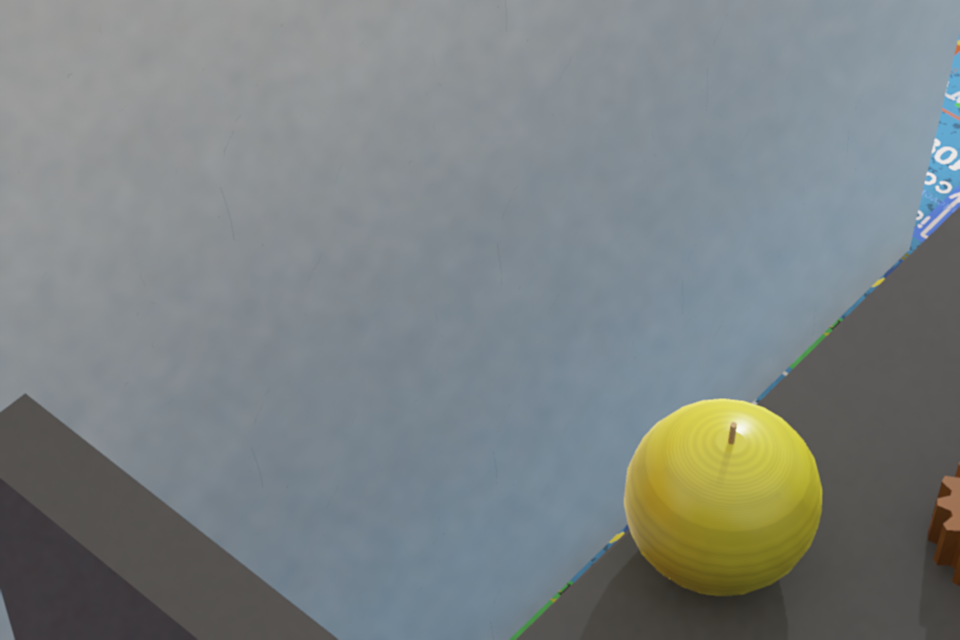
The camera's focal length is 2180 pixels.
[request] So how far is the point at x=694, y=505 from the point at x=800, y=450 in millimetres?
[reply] It comes to 48 mm.
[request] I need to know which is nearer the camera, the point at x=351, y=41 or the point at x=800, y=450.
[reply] The closer one is the point at x=800, y=450.
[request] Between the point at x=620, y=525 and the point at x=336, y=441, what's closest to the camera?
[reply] The point at x=336, y=441 sits closer.
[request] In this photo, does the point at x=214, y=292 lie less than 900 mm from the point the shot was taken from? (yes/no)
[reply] No
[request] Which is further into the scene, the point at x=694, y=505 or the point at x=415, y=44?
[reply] That's the point at x=415, y=44.
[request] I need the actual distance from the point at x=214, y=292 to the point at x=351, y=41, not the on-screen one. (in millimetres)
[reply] About 156 mm apart.
